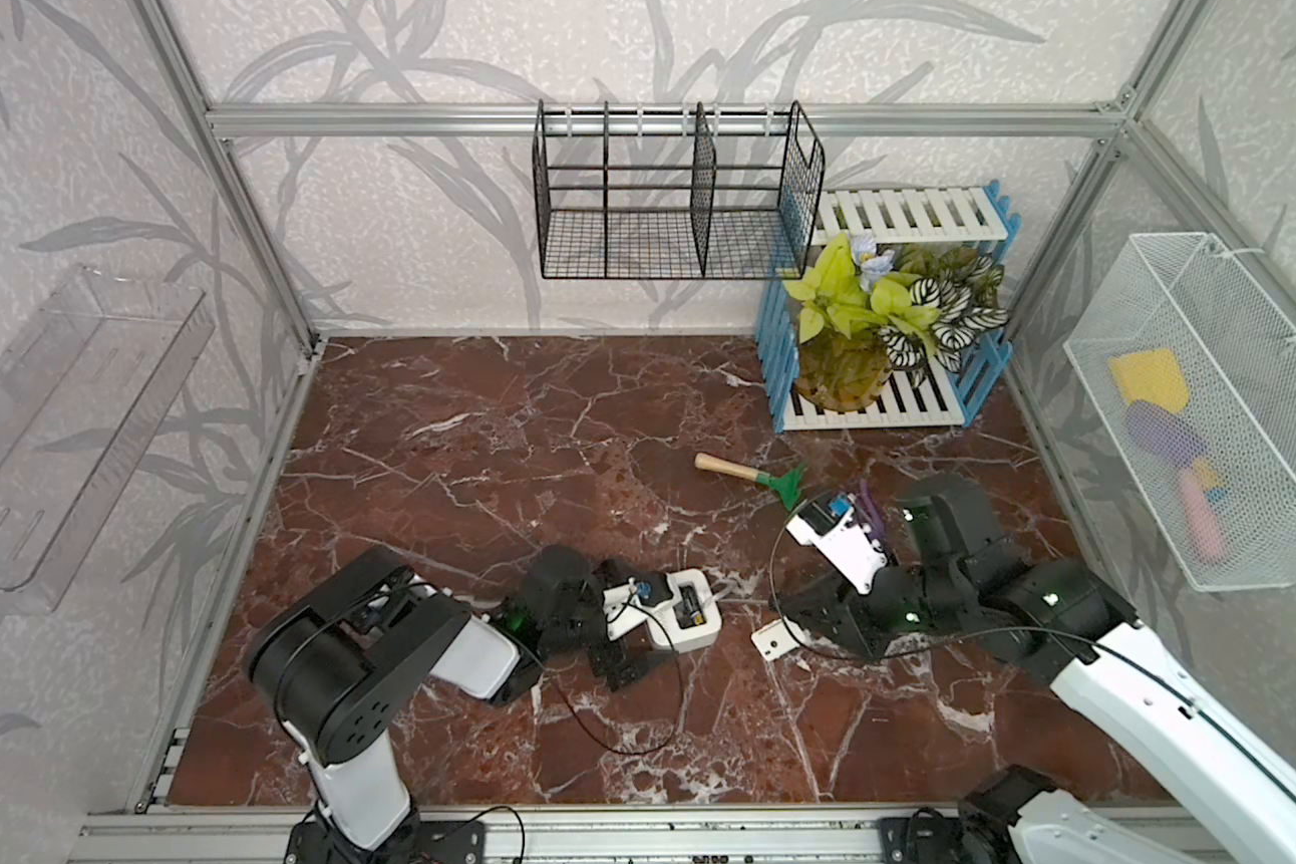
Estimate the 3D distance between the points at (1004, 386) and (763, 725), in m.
0.672
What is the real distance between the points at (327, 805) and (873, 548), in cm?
49.4
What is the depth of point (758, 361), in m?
1.187
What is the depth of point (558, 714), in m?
0.851
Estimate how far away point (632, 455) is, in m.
1.076
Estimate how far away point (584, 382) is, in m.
1.175
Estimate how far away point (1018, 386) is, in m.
1.219
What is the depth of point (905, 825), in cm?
76.6
